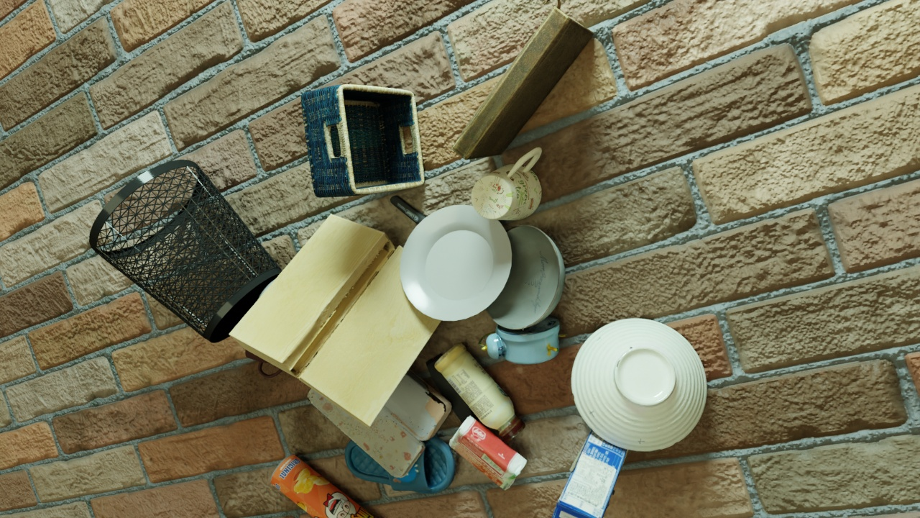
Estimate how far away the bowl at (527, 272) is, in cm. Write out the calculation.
Opposite edges: (538, 228), (510, 329)
Real size across the view ~ 14.8 cm
Apparent size = sqrt((538 - 510)**2 + (329 - 228)**2) = 105 px
Focal length ~ 660 px
Distance = focal length * real size / apparent size = 660 * 14.8 / 105 = 93.0 cm
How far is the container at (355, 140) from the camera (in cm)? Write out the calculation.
Opposite edges: (306, 142), (420, 142)
Real size across the view ~ 16.3 cm
Apparent size = 420 - 306 = 114 px
Distance = focal length * real size / apparent size = 660 * 16.3 / 114 = 94.4 cm
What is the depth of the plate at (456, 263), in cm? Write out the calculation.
Opposite edges: (455, 204), (455, 321)
Real size across the view ~ 17.0 cm
Apparent size = 321 - 204 = 117 px
Distance = focal length * real size / apparent size = 660 * 17.0 / 117 = 95.9 cm
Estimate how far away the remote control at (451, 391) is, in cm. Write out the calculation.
Opposite edges: (430, 358), (464, 420)
Real size across the view ~ 11.2 cm
Apparent size = sqrt((464 - 430)**2 + (420 - 358)**2) = 71 px
Distance = focal length * real size / apparent size = 660 * 11.2 / 71 = 104.1 cm
